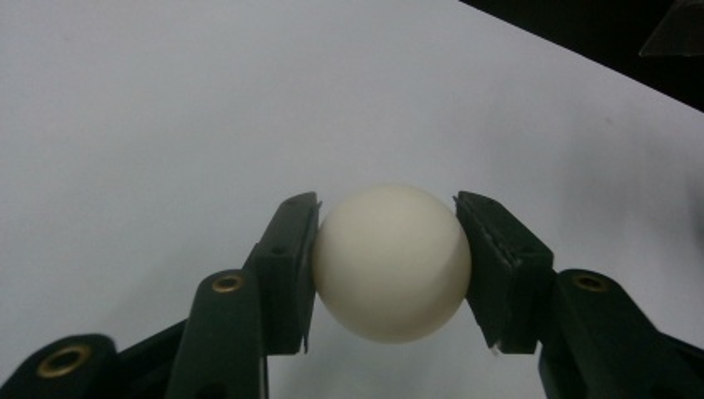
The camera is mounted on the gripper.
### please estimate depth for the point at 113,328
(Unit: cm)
About 12.9 centimeters from the camera.

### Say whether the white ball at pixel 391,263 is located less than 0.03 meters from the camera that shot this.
no

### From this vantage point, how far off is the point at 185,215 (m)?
Looks like 0.160 meters.

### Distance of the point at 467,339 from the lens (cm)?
Its depth is about 15.2 centimeters.

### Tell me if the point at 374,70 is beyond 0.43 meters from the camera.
no

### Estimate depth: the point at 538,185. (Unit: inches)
The point at 538,185 sits about 8.6 inches away.

